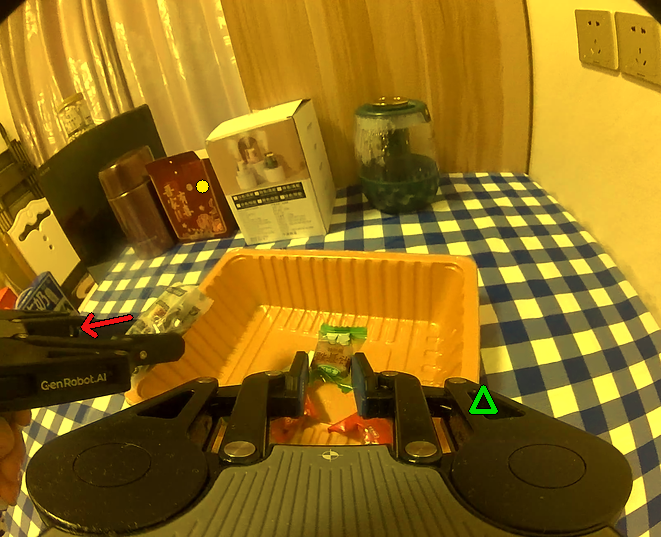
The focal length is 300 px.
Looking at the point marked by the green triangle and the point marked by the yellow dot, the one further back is the point marked by the yellow dot.
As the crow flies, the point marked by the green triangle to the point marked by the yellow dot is 489 mm.
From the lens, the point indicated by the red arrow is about 160 mm away.
